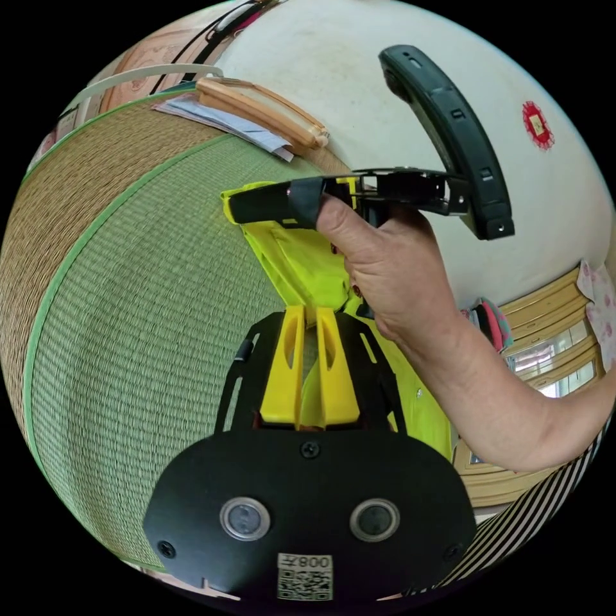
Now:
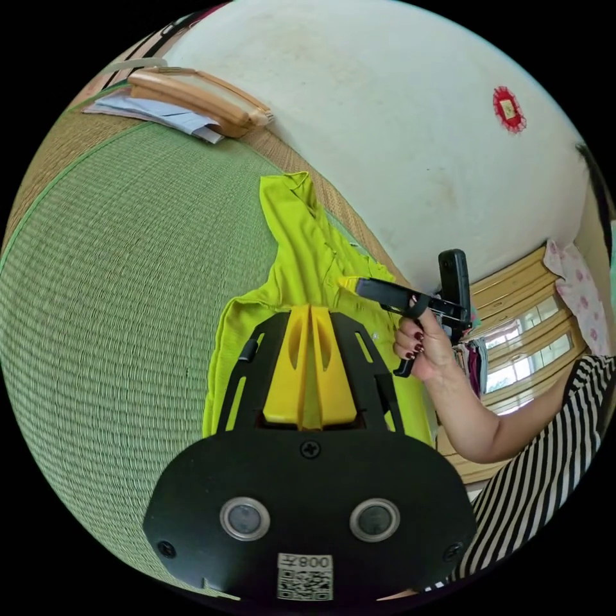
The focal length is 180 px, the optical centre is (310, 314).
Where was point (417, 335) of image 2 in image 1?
moved
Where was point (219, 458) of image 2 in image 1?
on the gripper
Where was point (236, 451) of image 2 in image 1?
on the gripper
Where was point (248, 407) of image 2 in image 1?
on the gripper
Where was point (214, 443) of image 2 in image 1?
on the gripper
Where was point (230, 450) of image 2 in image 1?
on the gripper
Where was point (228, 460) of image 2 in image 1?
on the gripper
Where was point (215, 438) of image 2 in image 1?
on the gripper
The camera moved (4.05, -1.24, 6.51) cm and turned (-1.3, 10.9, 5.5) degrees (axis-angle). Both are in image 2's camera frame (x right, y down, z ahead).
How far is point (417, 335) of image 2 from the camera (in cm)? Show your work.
Same point in image 1: it moved, so can't triangulate
Depth by eye ~ 20.9 cm
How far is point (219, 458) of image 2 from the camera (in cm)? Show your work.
Same point in image 1: it moves with the camera, so can't triangulate
Depth by eye ~ 4.2 cm
